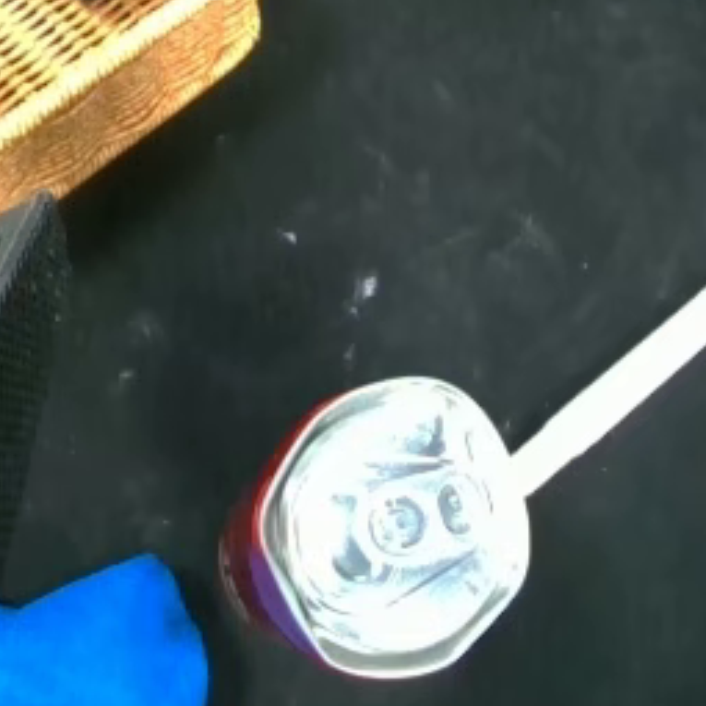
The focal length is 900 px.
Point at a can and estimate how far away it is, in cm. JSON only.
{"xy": [375, 549], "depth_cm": 16.6}
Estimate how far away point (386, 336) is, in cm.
33.8
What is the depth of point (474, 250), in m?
0.356
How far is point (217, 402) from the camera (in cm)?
31.9
